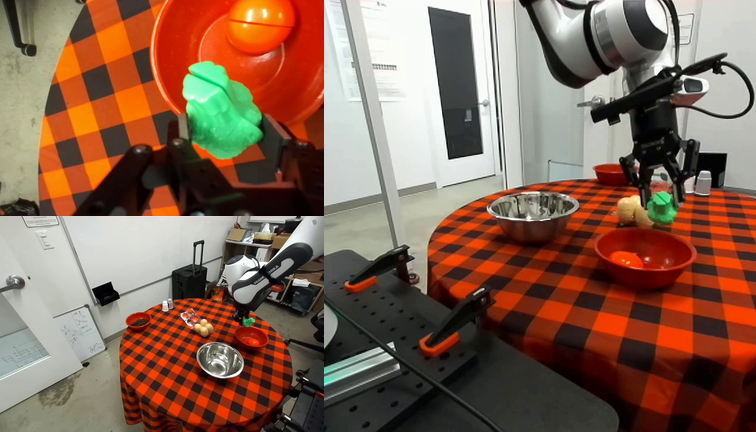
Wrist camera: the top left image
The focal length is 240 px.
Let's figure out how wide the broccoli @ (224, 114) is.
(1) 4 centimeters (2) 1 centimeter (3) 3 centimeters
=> (1)
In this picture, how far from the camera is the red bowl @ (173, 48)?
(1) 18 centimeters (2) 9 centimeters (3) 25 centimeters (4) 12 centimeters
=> (3)
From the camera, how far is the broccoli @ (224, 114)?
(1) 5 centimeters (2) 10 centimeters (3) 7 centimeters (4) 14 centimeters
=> (4)
